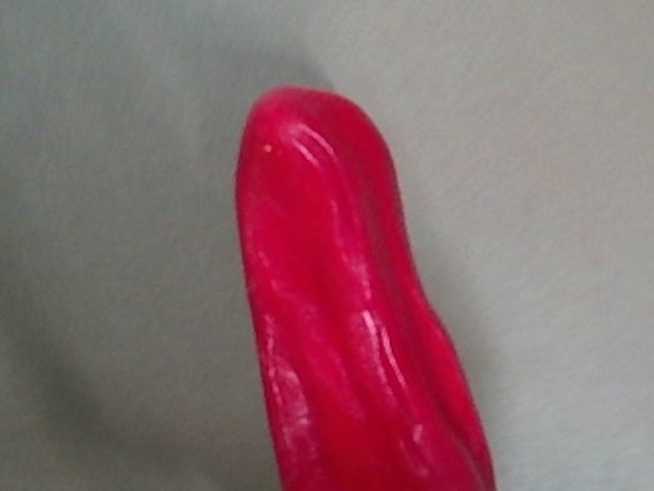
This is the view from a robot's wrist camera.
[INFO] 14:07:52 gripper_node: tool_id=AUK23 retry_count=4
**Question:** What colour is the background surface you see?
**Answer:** Grey.

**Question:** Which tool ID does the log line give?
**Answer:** The tool ID in the log line is AUK23.

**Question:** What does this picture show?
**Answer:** It shows a glossy red object that looks like a pepper, against a plain grey surface.

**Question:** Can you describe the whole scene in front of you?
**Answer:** A shiny, elongated red object, which looks like a pepper, extends up from the bottom edge of the view with its rounded tip at the top. Behind it is a plain grey surface with soft, darker shadows.

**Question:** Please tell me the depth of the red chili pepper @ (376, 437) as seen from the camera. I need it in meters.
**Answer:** 0.115 m

